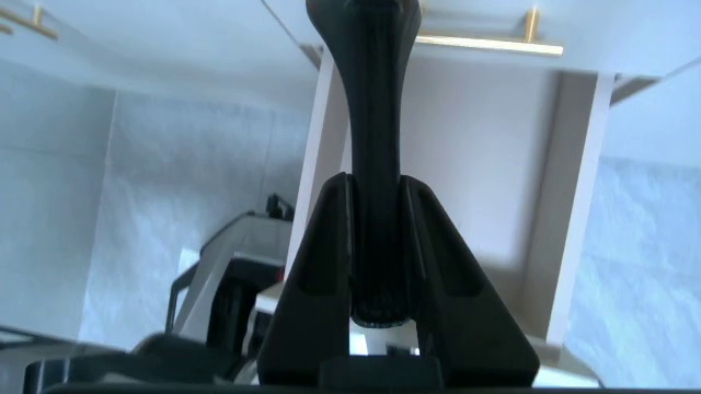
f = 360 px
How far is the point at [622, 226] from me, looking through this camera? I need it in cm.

87.1 centimetres.

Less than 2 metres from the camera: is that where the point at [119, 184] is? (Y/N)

Y.

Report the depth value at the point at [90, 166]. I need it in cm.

111.6 centimetres.

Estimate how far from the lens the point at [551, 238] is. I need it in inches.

18.4 inches.

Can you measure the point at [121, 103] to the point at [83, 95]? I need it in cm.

11.7 centimetres.

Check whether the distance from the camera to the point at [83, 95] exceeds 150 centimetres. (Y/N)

N.

